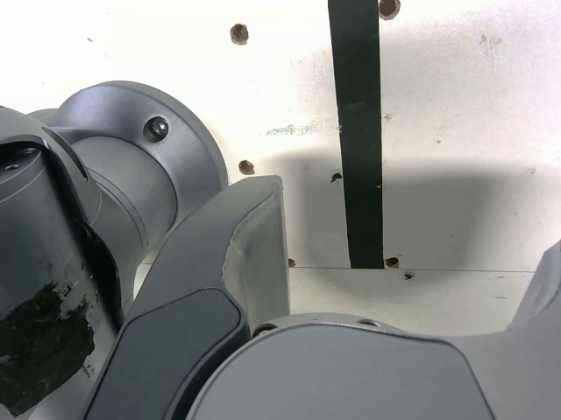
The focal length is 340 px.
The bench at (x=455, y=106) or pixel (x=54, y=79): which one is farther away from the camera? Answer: pixel (x=54, y=79)
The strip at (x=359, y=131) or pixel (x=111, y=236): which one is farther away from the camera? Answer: the strip at (x=359, y=131)
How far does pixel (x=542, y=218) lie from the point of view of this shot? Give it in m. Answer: 0.171 metres
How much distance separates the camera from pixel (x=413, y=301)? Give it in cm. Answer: 21.8 centimetres
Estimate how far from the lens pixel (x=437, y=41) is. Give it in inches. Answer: 5.5 inches
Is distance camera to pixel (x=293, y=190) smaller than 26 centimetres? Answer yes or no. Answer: yes
